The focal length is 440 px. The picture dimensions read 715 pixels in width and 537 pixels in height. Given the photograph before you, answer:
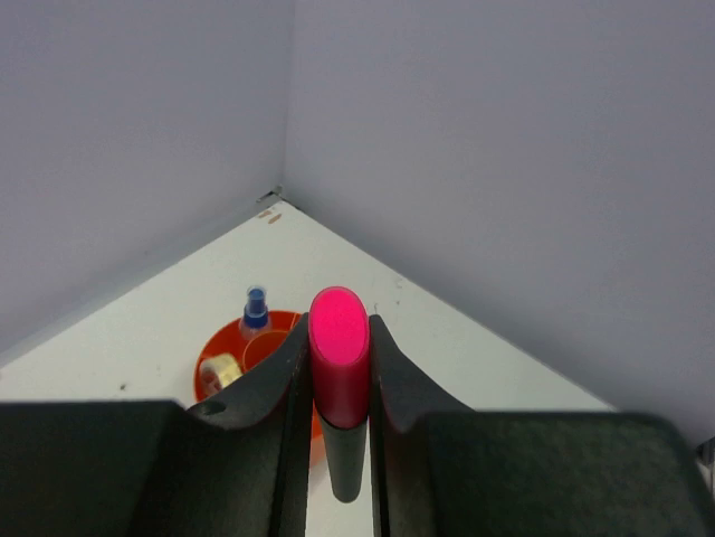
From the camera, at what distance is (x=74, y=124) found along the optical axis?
42.3 centimetres

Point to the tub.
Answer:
(223,347)

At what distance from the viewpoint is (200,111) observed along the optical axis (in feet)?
1.78

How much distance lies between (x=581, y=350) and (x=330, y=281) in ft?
1.19

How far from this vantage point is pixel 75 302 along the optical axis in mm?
531

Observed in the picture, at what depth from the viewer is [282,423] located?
0.08 meters

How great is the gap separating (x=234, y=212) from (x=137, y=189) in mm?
189

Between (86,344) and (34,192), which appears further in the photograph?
(86,344)

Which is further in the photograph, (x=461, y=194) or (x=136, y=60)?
(x=461, y=194)

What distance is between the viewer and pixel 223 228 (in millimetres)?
676

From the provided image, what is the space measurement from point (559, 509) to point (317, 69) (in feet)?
2.17

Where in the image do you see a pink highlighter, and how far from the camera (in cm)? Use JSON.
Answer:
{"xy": [340, 358], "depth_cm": 10.9}

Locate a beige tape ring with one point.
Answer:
(221, 370)

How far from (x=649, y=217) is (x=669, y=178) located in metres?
0.05

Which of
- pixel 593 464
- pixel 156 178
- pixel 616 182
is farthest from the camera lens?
pixel 156 178

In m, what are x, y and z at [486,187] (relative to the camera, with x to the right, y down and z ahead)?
(0.157, -0.108, 0.559)

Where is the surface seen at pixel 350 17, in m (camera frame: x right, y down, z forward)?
(-0.018, -0.322, 0.547)

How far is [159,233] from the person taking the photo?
0.60 meters

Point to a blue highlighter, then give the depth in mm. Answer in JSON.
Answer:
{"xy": [256, 307], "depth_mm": 392}

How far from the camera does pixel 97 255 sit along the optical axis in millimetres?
528

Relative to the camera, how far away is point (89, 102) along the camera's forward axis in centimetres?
42.4
